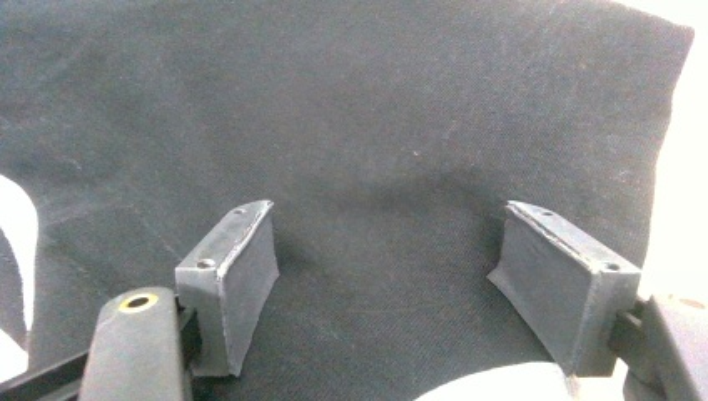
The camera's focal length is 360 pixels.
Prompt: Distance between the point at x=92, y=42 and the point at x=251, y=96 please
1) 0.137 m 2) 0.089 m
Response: 2

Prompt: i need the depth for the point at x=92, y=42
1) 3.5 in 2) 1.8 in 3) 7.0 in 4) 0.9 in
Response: 3

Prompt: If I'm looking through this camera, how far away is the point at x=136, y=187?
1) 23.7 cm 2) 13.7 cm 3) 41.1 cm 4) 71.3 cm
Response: 2

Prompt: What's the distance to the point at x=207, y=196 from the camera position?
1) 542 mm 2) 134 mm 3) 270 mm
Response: 2

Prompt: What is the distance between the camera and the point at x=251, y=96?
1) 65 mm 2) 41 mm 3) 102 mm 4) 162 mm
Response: 4

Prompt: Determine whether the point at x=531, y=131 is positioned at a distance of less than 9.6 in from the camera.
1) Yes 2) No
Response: 1

